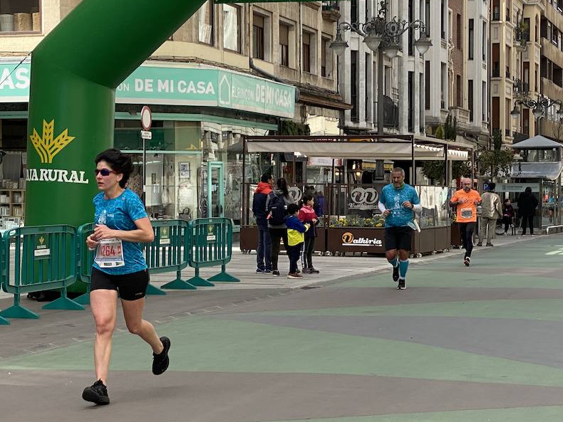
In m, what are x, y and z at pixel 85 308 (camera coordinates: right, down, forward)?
(-2.36, 1.18, 15.04)

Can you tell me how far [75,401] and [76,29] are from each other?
27.2 ft

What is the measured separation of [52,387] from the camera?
29.8 ft

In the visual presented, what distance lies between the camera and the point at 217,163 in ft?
114

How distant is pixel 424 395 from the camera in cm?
853

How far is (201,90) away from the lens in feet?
109

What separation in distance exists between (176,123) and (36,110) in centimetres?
1759

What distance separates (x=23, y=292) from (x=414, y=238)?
1388cm

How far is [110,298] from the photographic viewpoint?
8.39 metres

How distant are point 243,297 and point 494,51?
62309 millimetres

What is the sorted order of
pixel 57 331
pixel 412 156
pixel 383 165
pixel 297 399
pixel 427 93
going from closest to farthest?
1. pixel 297 399
2. pixel 57 331
3. pixel 412 156
4. pixel 383 165
5. pixel 427 93

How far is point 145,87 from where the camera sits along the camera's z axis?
106ft

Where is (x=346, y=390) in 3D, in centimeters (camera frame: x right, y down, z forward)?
(46, 128, 877)

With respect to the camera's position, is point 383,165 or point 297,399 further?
point 383,165

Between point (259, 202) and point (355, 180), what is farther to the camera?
point (355, 180)

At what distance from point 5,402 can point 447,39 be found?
185 ft

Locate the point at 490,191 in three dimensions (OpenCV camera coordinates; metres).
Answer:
(6.45, -0.62, 37.88)

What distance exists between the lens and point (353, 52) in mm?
49229

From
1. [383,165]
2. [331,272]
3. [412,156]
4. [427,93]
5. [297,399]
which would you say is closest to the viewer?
[297,399]

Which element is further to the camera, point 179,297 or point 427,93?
point 427,93

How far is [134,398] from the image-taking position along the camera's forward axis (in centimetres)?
852

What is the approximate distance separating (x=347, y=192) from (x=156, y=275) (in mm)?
10064

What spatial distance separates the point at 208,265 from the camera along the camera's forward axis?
1919 cm
